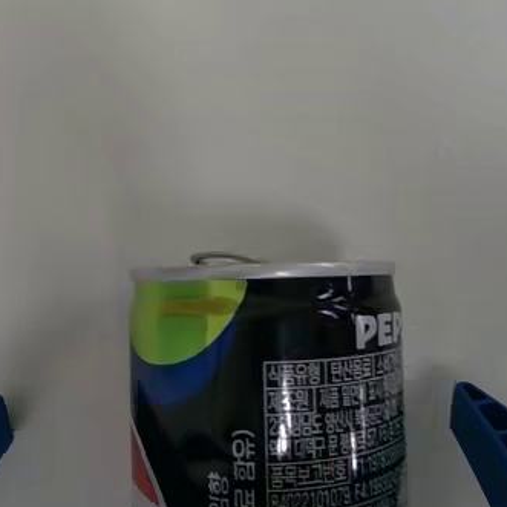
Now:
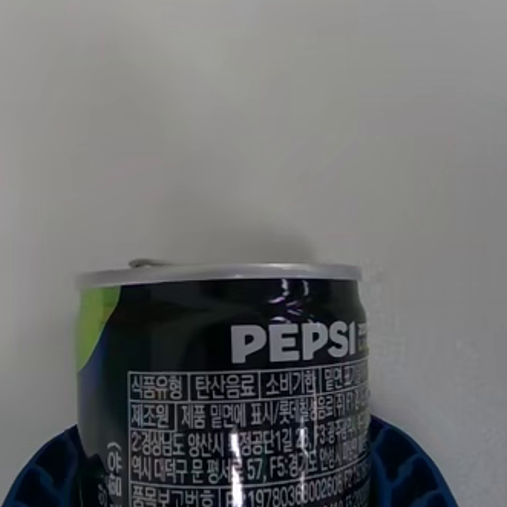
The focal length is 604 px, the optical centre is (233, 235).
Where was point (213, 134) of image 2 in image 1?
[223, 165]
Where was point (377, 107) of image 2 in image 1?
[386, 152]
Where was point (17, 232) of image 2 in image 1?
[21, 249]
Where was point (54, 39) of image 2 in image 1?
[66, 51]
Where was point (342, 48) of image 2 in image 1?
[356, 88]
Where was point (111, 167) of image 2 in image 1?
[119, 191]
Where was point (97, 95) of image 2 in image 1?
[108, 115]
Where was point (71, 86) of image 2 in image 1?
[82, 103]
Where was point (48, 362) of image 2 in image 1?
[47, 381]
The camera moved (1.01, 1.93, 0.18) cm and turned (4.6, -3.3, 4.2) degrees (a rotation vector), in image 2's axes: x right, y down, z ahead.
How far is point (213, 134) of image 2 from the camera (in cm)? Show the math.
Match in image 1: (223, 165)
Lens distortion: small
Corrected for the turn = (223, 165) rotated by (-4.6, 3.3, -4.2) degrees = (254, 213)
Disparity in y = 213 - 134 = 79 px
Pixels from centre = 213 - 235 = -22 px
Depth = (focal length * move down - pixels from centre * move ahead) / disparity = (604 * 1.93 - (-22) * 0.18) / 79 = (1165.72 - (-3.96)) / 79 = 1169.68 / 79 = 14.8 cm
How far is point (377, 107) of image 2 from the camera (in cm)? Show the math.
Match in image 1: (386, 152)
Lens distortion: small
Corrected for the turn = (386, 152) rotated by (-4.6, 3.3, -4.2) degrees = (417, 188)
Disparity in y = 188 - 107 = 81 px
Pixels from centre = 188 - 235 = -47 px
Depth = (focal length * move down - pixels from centre * move ahead) / disparity = (604 * 1.93 - (-47) * 0.18) / 81 = (1165.72 - (-8.46)) / 81 = 1174.18 / 81 = 14.5 cm
